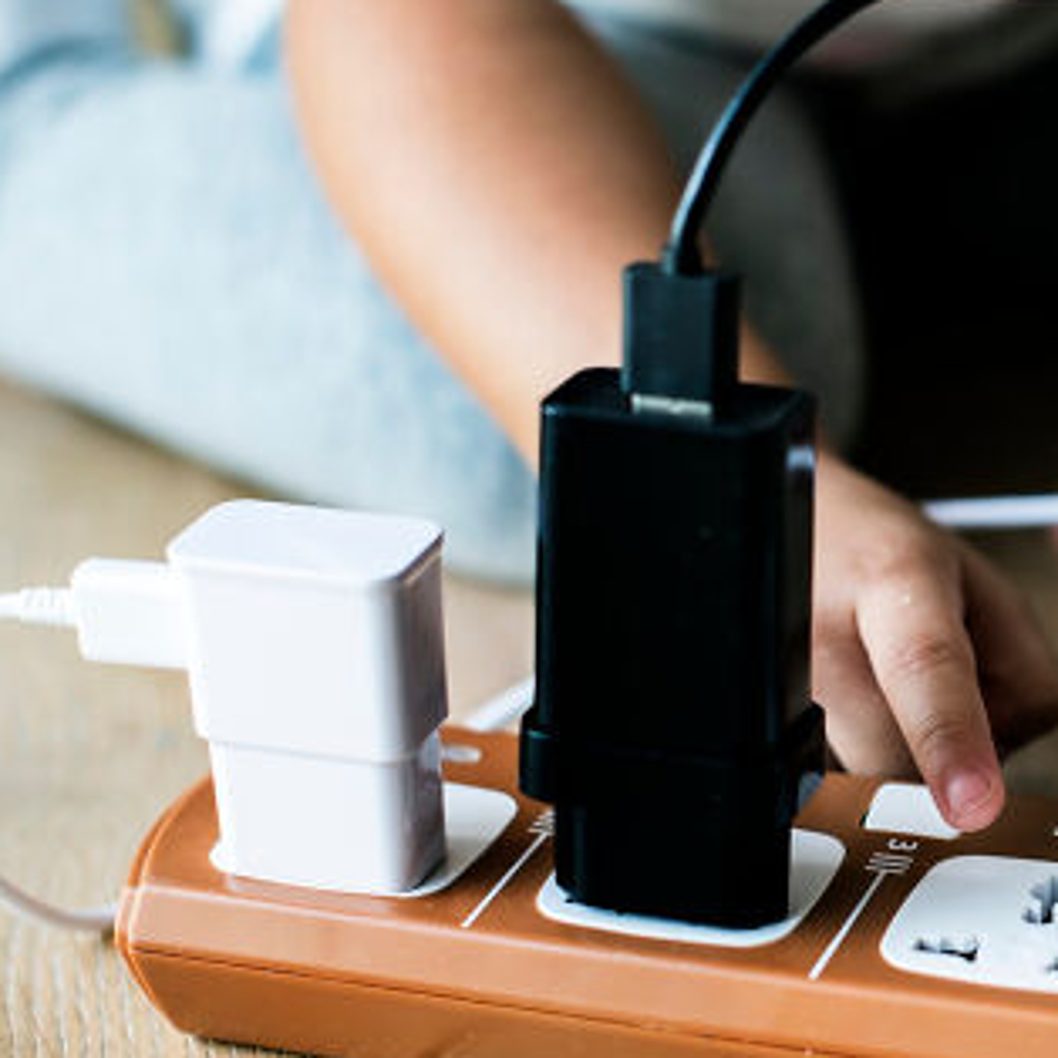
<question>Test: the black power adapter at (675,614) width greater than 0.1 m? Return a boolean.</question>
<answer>False</answer>
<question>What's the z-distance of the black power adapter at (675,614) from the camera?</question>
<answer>0.570 m.</answer>
